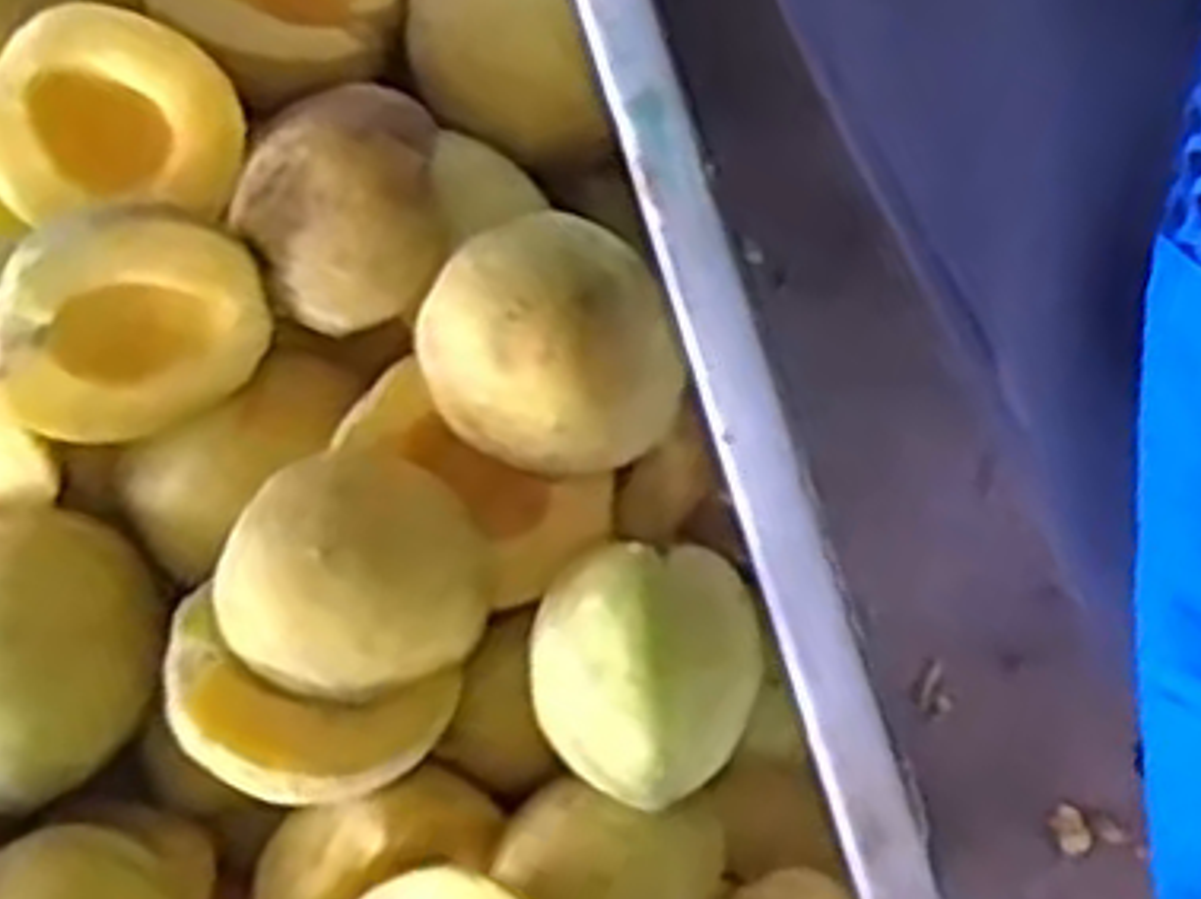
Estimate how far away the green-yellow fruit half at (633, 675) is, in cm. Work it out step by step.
Endpoints: (643, 542), (643, 811)
Physical span ≈ 6.4 cm
Span in pixels = 811 - 542 = 269 px
Focal length ≈ 1830 px
Depth = focal length * physical span / span in pixels = 1830 * 6.4 / 269 = 43.5 cm
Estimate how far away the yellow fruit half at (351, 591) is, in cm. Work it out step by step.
Endpoints: (210, 577), (493, 575)
Physical span ≈ 6.7 cm
Span in pixels = sqrt((493 - 210)^2 + (577 - 575)^2) = 283 px
Depth = focal length * physical span / span in pixels = 1830 * 6.7 / 283 = 43.3 cm
